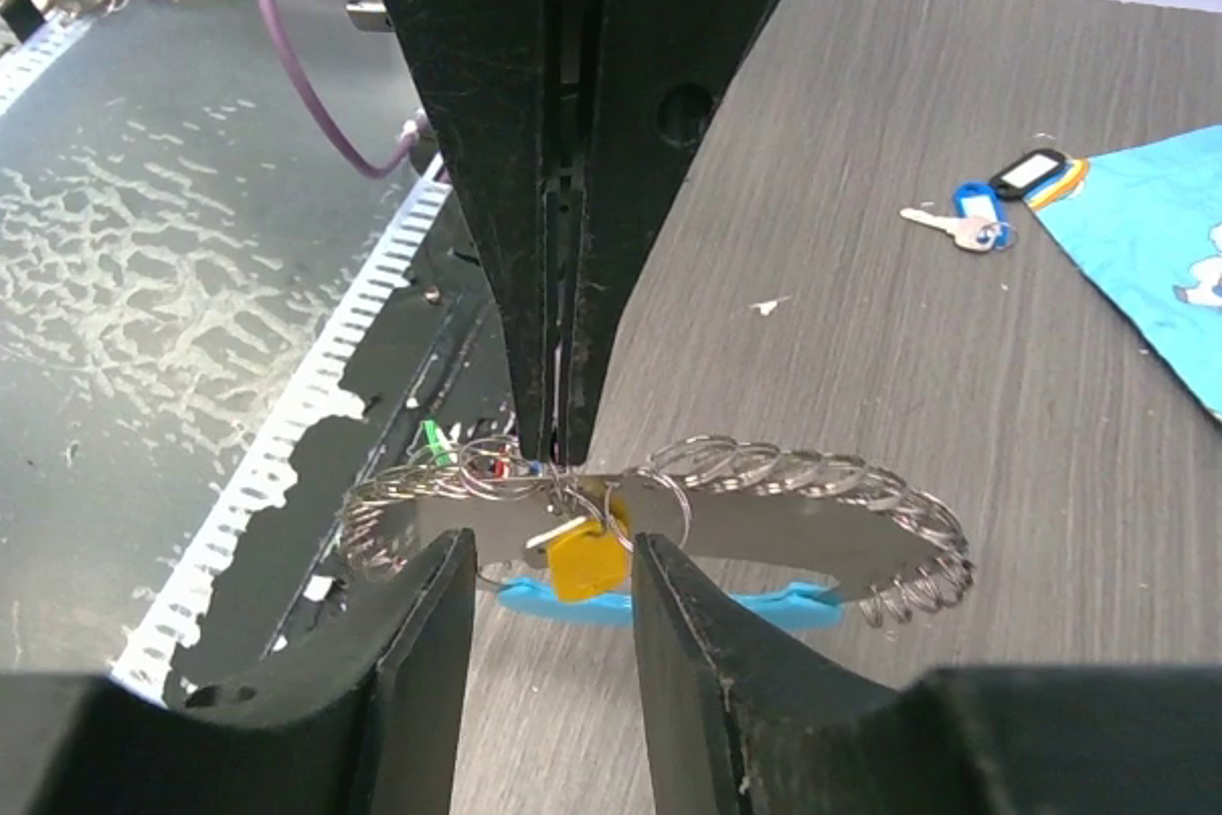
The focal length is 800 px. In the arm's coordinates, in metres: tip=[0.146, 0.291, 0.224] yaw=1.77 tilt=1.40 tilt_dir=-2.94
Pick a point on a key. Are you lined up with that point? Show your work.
Key: pixel (972, 233)
Going straight down, the gripper lands at: (580, 750)
Offset right in the image: about 0.224 m
Offset up in the image: about 0.269 m
Image right, in the arm's axes = (cos(yaw), sin(yaw)) = (cos(1.77), sin(1.77)) = (-0.198, 0.980)
Image up, in the arm's axes = (-sin(yaw), cos(yaw)) = (-0.980, -0.198)
Move = offset right * image right + offset up * image up = 0.224 * (-0.198, 0.980) + 0.269 * (-0.980, -0.198) = (-0.308, 0.166) m
New position = tip + move = (0.146, 0.291) + (-0.308, 0.166) = (-0.162, 0.457) m
Length of the move = sqrt((-0.308)^2 + 0.166^2) = 0.350 m
Lined up (within 0.02 m)? 0.350 >= 0.02, so no
